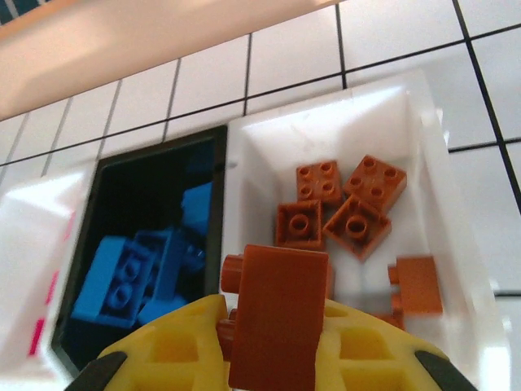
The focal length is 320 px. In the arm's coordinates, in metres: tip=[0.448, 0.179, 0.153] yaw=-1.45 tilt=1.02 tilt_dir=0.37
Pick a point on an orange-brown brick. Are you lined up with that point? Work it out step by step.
Orange-brown brick: pixel (277, 318)
Going straight down, the gripper lands at: (267, 317)
Error right in the image ~ 0.014 m
Error up in the image ~ -0.006 m
Image right, in the arm's axes = (cos(yaw), sin(yaw)) = (cos(-1.45), sin(-1.45)) = (0.121, -0.993)
Image up, in the arm's axes = (-sin(yaw), cos(yaw)) = (0.993, 0.121)
Move = error right * image right + error up * image up = 0.014 * (0.121, -0.993) + (-0.006) * (0.993, 0.121) = (-0.004, -0.015) m
New position = tip + move = (0.448, 0.179) + (-0.004, -0.015) = (0.444, 0.164) m
Distance to move = sqrt((-0.004)**2 + (-0.015)**2) = 0.016 m
Lined up (within 0.02 m)? 0.016 < 0.02, so yes
